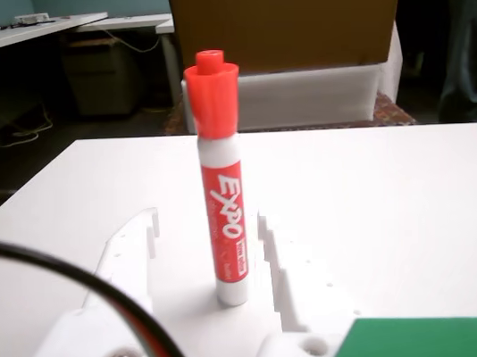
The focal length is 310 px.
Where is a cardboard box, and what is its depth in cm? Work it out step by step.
Position in the image: (279, 14)
Opposite edges: (173, 16), (394, 16)
Size in the image = 394 - 173 = 221 px
Real size ≈ 39.1 cm
Depth = focal length * real size / size in the image = 310 * 39.1 / 221 = 54.8 cm
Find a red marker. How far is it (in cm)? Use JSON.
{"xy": [211, 79], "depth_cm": 8.8}
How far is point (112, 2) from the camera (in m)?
2.548
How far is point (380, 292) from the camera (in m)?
0.155
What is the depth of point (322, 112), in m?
0.634
